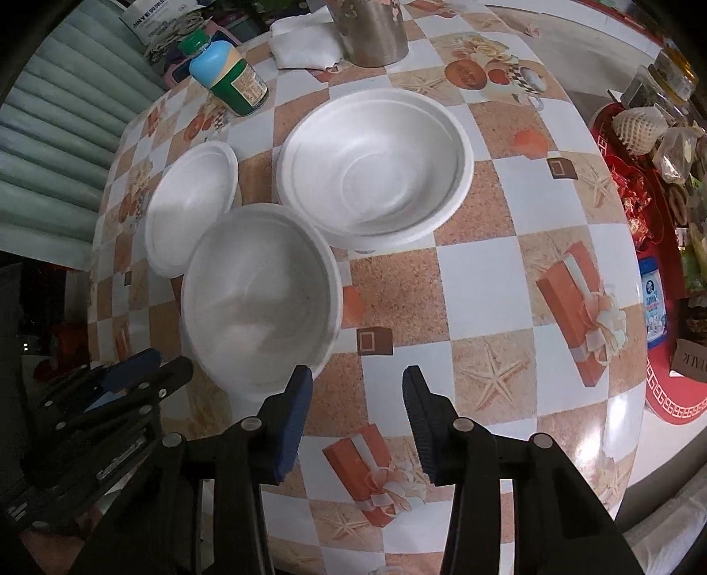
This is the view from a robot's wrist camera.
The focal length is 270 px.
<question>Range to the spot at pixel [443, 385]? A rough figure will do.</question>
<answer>17 cm</answer>
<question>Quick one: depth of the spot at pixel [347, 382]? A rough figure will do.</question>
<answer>19 cm</answer>
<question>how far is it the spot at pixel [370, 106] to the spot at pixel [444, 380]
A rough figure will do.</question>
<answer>21 cm</answer>
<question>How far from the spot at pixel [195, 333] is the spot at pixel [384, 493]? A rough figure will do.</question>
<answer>19 cm</answer>
